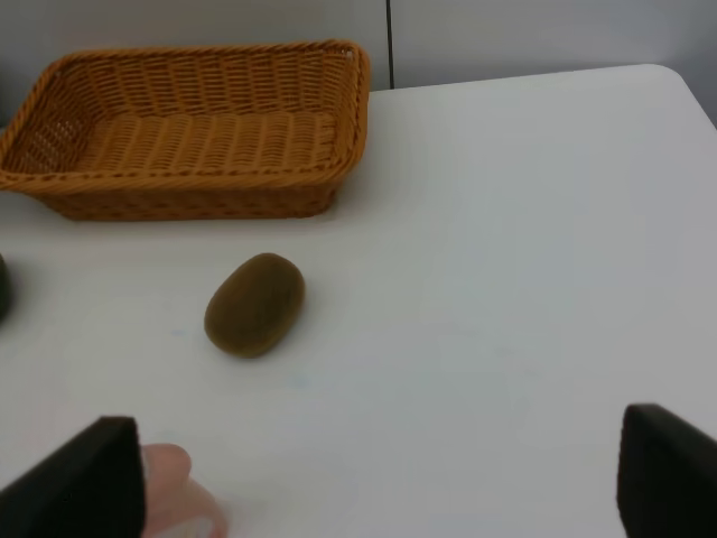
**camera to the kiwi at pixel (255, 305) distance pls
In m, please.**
0.455 m

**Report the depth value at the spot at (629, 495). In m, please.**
0.120 m

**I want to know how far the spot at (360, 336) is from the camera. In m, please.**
0.470 m

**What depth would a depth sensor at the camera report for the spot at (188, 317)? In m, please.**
0.495 m

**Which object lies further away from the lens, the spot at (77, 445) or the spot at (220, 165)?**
the spot at (220, 165)

